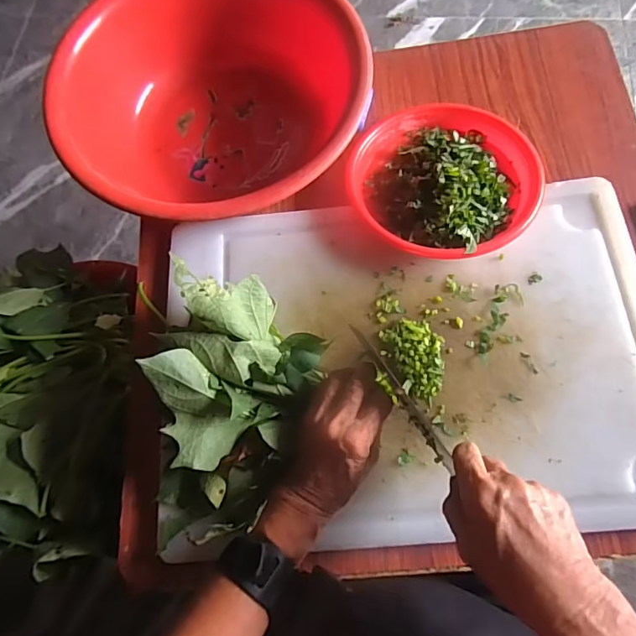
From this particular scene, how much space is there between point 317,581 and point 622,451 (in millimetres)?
286

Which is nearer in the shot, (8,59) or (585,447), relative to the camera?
(585,447)

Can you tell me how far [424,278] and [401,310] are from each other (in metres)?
0.043

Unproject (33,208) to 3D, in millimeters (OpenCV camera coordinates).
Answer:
(-601, -237, 999)

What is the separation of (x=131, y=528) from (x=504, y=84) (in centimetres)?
61.8

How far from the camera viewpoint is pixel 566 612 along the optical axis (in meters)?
0.278

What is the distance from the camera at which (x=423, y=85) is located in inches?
21.65

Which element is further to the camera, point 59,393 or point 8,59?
point 8,59

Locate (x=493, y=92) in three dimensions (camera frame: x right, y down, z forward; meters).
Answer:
(0.212, -0.272, 0.540)

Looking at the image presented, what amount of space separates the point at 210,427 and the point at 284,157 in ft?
1.042

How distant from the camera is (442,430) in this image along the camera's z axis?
441 millimetres

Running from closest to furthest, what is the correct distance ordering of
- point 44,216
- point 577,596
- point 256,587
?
point 577,596
point 256,587
point 44,216

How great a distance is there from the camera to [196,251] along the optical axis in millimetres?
509

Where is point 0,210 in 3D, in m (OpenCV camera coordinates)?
(-0.674, -0.234, 1.003)

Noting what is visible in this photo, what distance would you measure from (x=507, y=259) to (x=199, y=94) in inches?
16.21

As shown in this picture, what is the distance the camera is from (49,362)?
52.8cm

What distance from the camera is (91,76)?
19.46 inches

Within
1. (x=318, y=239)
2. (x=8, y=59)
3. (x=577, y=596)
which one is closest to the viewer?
(x=577, y=596)

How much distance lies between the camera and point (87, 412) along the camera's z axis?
1.690ft

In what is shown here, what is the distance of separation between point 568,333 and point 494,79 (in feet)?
1.045

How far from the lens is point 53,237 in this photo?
99.0cm

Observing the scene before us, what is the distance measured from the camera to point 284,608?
37.6 centimetres
